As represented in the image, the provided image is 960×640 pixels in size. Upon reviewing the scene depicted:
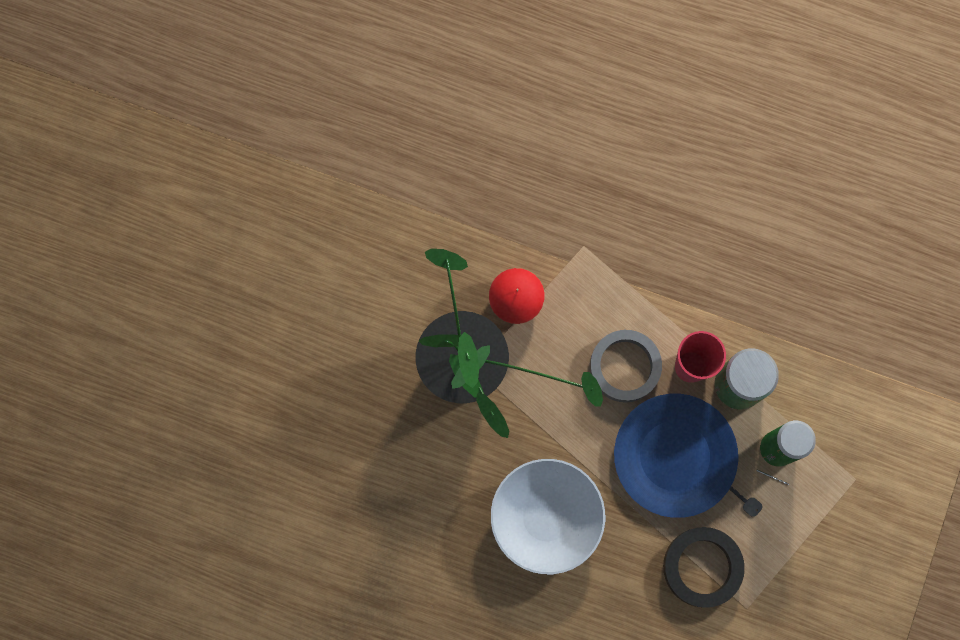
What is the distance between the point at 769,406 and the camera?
85.11 inches

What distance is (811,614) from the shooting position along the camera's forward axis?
210.8 cm

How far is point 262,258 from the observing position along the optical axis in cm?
220.2

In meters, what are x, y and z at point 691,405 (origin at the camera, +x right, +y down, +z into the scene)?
(0.309, 0.125, 2.148)

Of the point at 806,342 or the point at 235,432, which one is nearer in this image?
the point at 235,432

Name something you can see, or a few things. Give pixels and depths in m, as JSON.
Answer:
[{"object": "key", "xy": [749, 503], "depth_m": 2.132}]

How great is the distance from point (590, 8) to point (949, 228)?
2.943ft

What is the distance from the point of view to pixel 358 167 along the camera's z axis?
312.8 cm

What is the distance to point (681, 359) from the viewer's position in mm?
2170

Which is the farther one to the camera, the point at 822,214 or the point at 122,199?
the point at 822,214

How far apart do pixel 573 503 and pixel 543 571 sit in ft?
0.38

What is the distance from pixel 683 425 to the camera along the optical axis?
2.15 meters

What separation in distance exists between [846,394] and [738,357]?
212 mm

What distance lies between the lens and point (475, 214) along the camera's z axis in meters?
3.11

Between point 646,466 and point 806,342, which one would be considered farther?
point 806,342

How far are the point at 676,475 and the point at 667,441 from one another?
5.1 cm

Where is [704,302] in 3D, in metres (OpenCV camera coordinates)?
(0.469, -0.037, 3.075)

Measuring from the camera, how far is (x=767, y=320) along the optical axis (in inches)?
120.80
